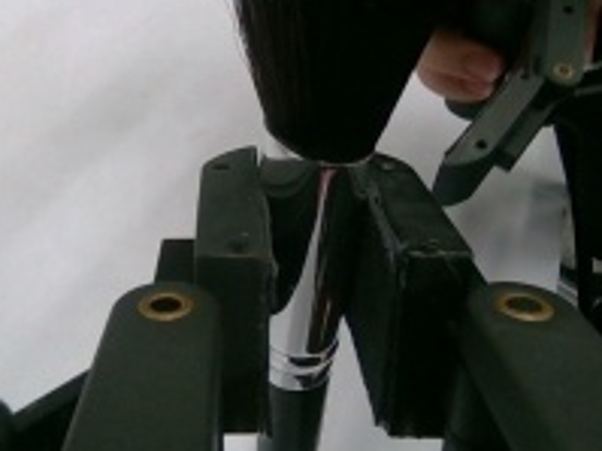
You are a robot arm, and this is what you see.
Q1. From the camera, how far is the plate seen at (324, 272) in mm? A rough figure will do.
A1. The camera can't see the plate from here.

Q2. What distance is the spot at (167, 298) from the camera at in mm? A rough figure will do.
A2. 75 mm.

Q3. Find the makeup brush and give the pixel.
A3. (316, 140)

